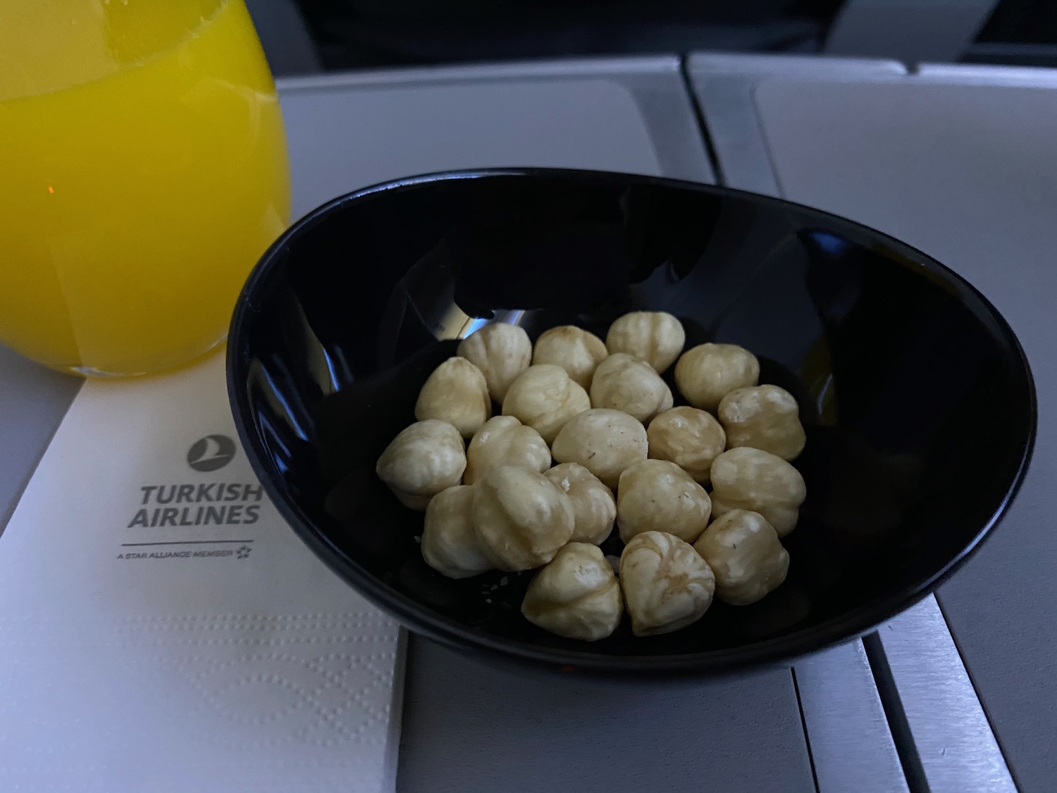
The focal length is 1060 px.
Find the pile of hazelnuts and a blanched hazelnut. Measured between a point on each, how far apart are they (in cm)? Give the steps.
Pile of hazelnuts: pixel (604, 473), depth ≈ 14.9 cm
Blanched hazelnut: pixel (520, 517), depth ≈ 12.8 cm
Difference in the image plane ≈ 1.2 cm
Depth difference = 14.9 − 12.8 = 2.1 cm
Distance = √(difference in the image plane² + depth difference²) = √(1.2² + 2.1²) = 2.4 cm
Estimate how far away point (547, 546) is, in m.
0.13
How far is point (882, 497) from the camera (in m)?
0.14
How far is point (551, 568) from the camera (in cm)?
13.0
